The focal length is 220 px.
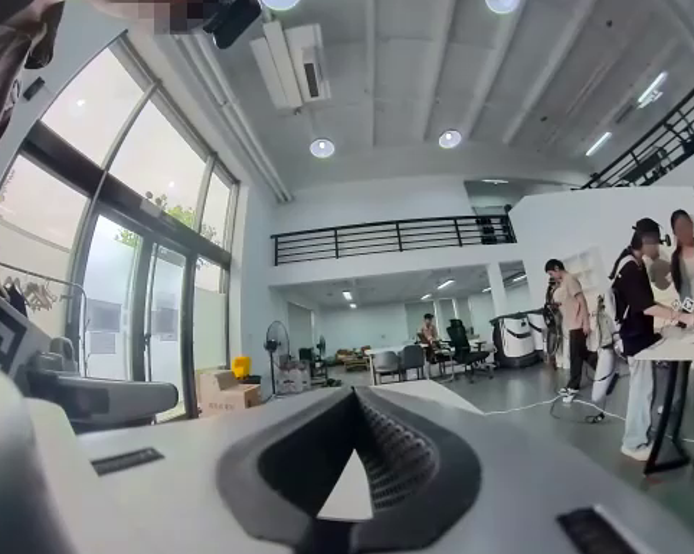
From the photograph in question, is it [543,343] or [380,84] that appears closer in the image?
[543,343]

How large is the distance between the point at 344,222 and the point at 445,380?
4038mm

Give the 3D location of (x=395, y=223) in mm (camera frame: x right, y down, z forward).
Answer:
(1124, -1257, 4923)

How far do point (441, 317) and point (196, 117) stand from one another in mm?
8448

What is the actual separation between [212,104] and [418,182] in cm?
474.0

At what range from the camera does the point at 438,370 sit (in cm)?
436.1

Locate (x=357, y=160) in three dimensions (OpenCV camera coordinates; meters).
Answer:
(0.264, -3.139, 5.426)

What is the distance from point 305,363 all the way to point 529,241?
5.889 metres

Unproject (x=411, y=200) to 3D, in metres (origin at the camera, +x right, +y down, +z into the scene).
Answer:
(1.573, -1.903, 5.071)

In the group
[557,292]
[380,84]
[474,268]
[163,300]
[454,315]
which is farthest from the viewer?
[454,315]

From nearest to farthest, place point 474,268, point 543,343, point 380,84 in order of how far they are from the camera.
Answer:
point 543,343 < point 380,84 < point 474,268

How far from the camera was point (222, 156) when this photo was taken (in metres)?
3.449

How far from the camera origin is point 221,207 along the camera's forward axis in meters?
3.806

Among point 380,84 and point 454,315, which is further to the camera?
point 454,315

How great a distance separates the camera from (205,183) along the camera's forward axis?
3.162 meters

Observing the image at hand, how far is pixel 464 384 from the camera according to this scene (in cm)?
305.8

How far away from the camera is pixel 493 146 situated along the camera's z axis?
5.020 m

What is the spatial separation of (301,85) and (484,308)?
330.98 inches

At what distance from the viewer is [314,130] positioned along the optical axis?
4640mm

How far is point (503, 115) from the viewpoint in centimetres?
405.3

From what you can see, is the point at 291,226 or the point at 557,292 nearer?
the point at 557,292

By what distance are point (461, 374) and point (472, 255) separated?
2625mm

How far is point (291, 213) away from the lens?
5.312 metres
